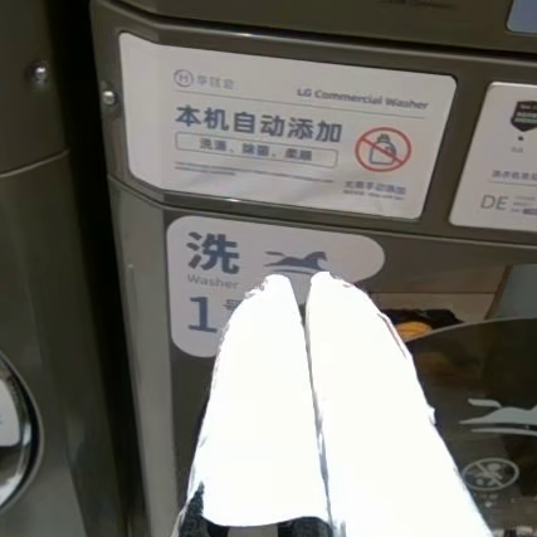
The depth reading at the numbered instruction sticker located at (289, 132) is 49.1 centimeters.
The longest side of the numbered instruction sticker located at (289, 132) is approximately 19.0 centimeters.
